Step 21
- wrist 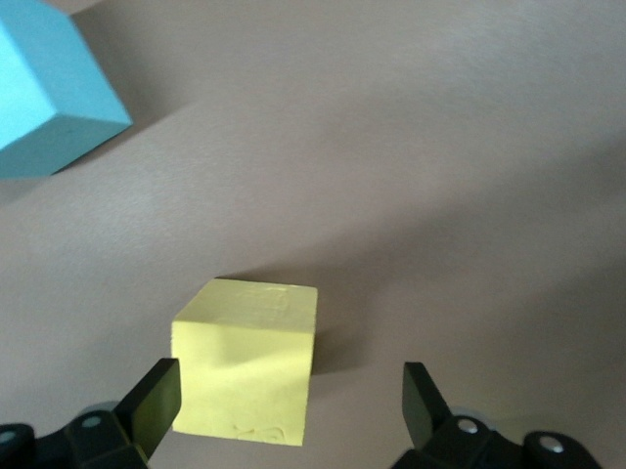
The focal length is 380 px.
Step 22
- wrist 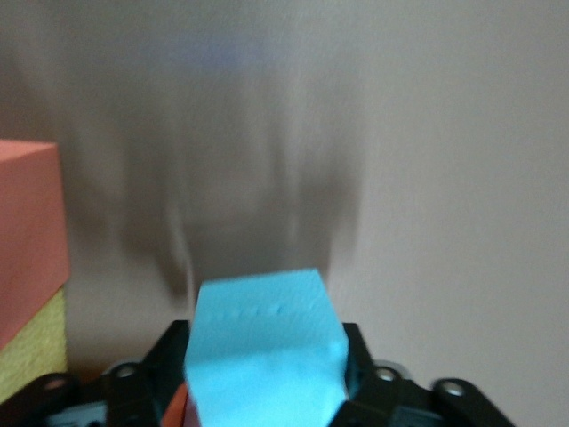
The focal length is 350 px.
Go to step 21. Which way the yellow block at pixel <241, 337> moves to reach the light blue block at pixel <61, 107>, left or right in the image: left.
